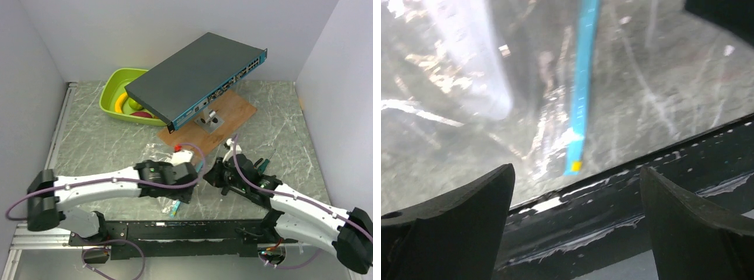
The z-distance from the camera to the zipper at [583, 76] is 23.8 centimeters.
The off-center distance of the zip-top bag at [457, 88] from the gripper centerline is 11.5 centimeters to the left.
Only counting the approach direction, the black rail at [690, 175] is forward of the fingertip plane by 7.0 centimeters.
